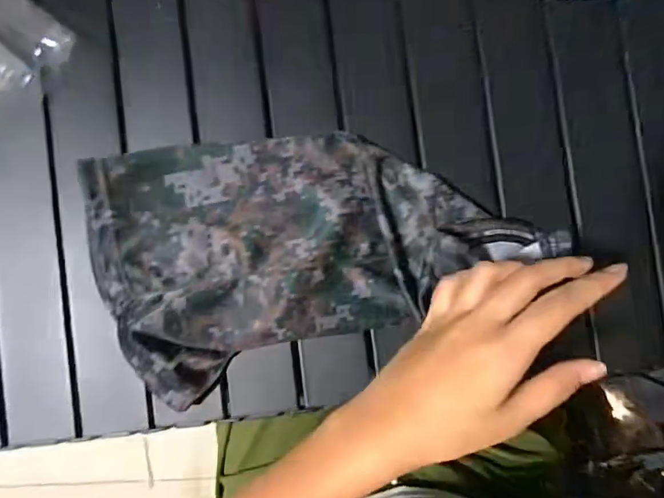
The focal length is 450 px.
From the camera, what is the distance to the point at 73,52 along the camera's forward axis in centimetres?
35.9

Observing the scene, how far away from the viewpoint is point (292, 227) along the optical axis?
34.5cm

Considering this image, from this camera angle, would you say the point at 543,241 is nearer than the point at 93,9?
Yes

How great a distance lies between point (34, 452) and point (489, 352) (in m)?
1.009

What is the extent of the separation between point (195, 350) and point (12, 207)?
0.626ft

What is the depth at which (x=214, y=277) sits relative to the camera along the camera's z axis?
1.127 ft

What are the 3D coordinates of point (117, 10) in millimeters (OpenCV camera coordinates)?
(-177, -196, 368)

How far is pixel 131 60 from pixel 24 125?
9.8cm

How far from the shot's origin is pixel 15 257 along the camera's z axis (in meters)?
0.356

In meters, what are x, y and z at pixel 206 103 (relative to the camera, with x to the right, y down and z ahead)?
(-0.109, -0.127, 0.390)

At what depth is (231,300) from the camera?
0.340m

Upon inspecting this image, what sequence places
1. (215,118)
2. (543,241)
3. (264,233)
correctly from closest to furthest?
(543,241) < (264,233) < (215,118)

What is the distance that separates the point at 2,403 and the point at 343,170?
32.4 cm

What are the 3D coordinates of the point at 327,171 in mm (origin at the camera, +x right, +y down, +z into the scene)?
(-3, -62, 357)

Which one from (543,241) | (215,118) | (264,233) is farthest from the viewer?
(215,118)

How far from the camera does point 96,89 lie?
36.1 centimetres

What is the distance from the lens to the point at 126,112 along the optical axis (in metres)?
0.367

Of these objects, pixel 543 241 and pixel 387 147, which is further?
pixel 387 147

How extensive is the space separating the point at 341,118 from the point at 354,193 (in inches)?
2.56

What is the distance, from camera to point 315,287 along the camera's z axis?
1.118 feet

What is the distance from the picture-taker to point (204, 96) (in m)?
0.389

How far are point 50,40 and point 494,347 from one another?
0.397 m

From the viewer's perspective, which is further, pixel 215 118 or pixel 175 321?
pixel 215 118
